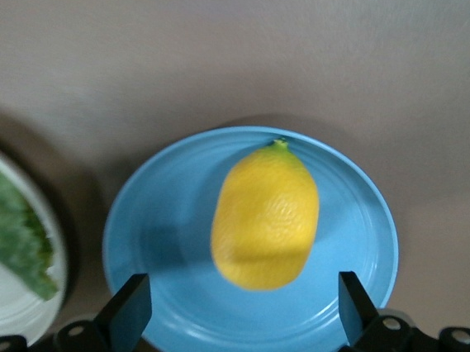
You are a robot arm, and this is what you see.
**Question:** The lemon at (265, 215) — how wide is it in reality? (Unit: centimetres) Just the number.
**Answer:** 5.7

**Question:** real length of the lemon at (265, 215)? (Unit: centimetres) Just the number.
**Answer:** 8.6

